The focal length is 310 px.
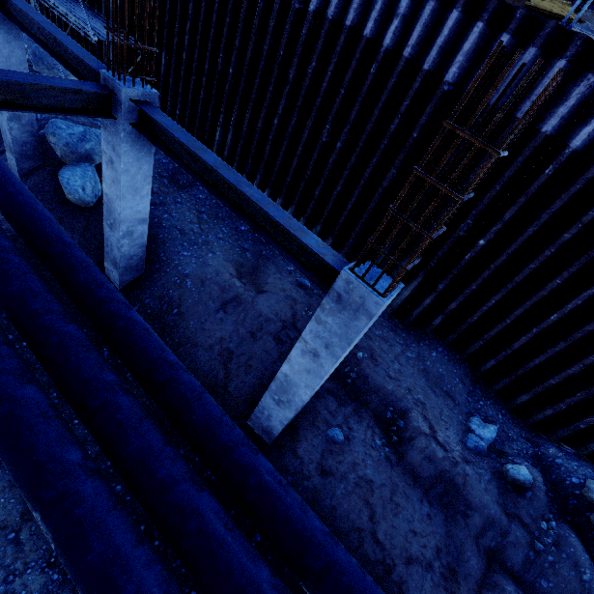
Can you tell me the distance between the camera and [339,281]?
3560 mm

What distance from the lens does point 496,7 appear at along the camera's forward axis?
16.9 ft

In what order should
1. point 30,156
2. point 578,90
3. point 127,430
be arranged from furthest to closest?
point 30,156, point 578,90, point 127,430

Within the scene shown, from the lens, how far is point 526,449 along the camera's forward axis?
21.5 ft

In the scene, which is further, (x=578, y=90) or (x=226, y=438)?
(x=578, y=90)

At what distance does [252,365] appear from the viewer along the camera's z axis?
6660mm

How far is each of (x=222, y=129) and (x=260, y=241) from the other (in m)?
3.82

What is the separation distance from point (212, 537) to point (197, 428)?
133 cm

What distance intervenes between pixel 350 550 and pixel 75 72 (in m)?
9.56

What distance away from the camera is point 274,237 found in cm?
428

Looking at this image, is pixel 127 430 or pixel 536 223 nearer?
pixel 127 430

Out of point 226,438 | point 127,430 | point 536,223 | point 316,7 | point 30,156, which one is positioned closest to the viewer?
point 127,430

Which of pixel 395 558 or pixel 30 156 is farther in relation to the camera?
pixel 30 156

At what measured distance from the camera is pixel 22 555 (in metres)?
4.21

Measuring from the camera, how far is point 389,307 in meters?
8.29

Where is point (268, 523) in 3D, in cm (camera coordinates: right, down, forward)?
(-38, 298, 405)

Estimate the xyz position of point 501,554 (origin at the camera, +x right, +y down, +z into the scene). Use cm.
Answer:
(355, 447, 529)

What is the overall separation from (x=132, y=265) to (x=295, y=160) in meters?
4.93

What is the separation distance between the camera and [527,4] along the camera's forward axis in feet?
28.1

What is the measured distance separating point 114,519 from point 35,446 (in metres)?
1.25

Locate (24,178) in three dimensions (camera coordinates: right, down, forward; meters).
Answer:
(-7.59, -3.31, 8.75)

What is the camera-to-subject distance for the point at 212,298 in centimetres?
737

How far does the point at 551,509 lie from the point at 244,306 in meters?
7.34
